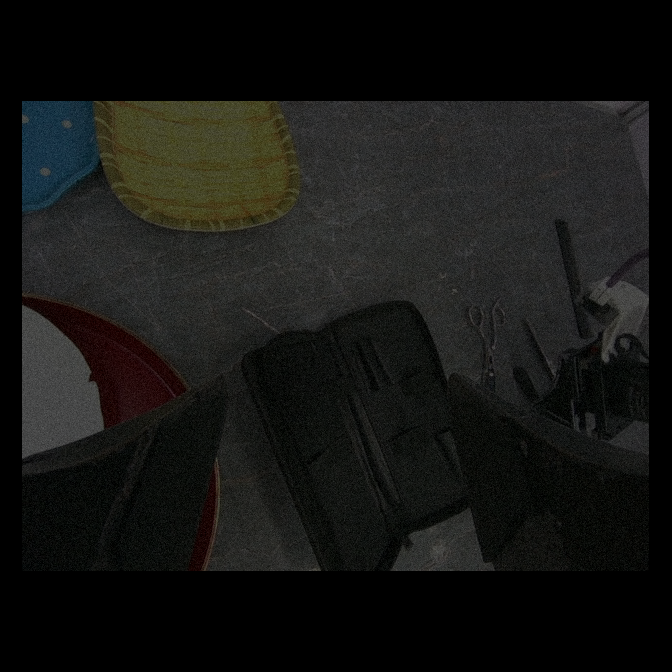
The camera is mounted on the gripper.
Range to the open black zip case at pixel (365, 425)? ~373 mm
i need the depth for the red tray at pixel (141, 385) ~306 mm
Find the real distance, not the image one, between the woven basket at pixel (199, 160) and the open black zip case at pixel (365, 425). ~300 mm
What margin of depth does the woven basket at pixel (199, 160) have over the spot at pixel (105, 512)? ~289 mm
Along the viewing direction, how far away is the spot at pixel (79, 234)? ~316 mm
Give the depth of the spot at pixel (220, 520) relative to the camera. ~316 mm
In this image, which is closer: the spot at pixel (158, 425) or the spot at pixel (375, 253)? the spot at pixel (158, 425)
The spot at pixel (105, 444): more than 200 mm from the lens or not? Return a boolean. false
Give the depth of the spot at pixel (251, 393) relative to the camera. ~290 mm
